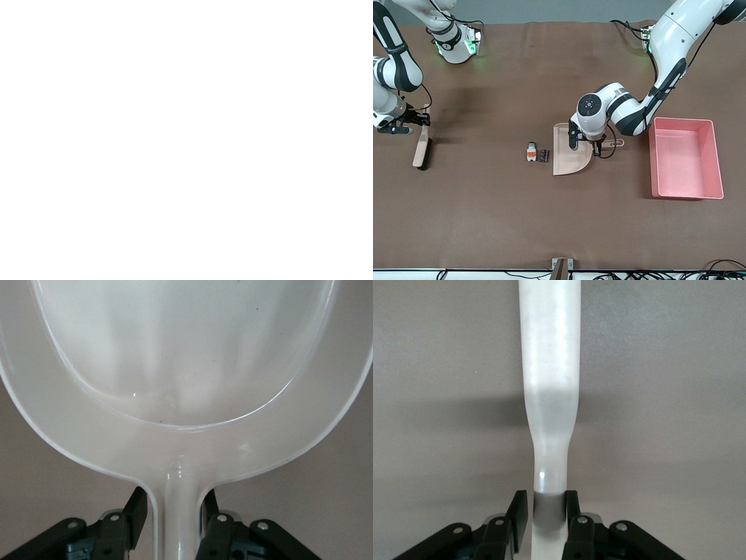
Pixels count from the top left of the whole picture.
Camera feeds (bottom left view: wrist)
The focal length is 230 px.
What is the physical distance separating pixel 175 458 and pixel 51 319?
0.434 ft

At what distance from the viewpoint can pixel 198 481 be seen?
14.2 centimetres

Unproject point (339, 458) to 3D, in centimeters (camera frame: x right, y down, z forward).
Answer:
(13.2, 3.3, 19.3)

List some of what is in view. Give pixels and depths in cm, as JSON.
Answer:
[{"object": "dustpan", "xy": [186, 367], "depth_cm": 17.3}]

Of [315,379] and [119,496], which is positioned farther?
[119,496]

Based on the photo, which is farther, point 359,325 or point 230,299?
point 230,299

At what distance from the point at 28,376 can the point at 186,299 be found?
0.115m

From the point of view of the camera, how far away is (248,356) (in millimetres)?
169

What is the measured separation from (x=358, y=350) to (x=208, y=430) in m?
0.106

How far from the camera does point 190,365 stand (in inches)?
6.79

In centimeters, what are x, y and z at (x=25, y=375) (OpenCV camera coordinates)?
(-9.9, -2.7, 13.9)

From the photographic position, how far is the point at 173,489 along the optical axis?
0.463 feet

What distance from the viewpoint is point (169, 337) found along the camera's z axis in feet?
0.548

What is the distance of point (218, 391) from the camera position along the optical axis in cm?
17.7

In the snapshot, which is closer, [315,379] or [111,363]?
[315,379]

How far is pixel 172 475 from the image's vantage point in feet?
0.478

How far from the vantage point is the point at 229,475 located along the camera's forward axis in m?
0.137

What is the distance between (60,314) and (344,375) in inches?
7.51
